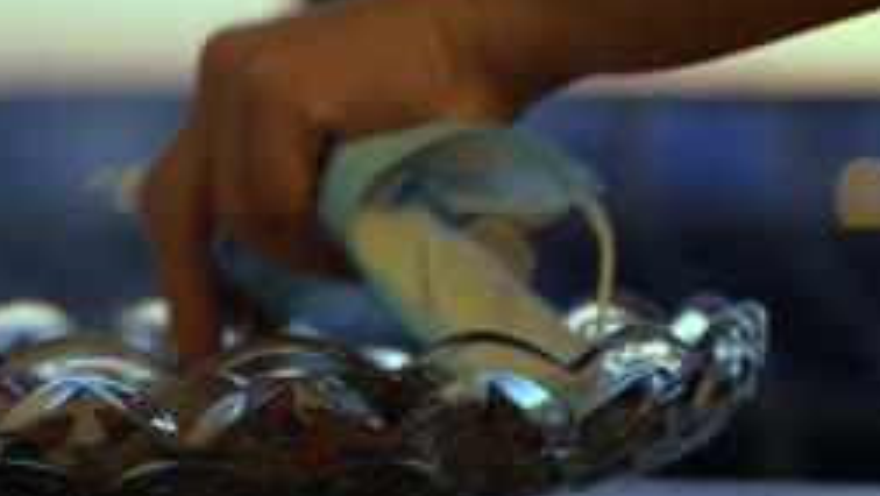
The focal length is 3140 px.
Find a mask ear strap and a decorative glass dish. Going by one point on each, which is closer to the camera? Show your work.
Mask ear strap: at (605, 256), depth: about 108.0 cm
Decorative glass dish: at (228, 417), depth: about 84.3 cm
Compare the depths: 84.3 < 108.0
Answer: decorative glass dish
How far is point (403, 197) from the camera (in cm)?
104.1
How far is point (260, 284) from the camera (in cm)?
112.5
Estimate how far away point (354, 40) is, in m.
1.111
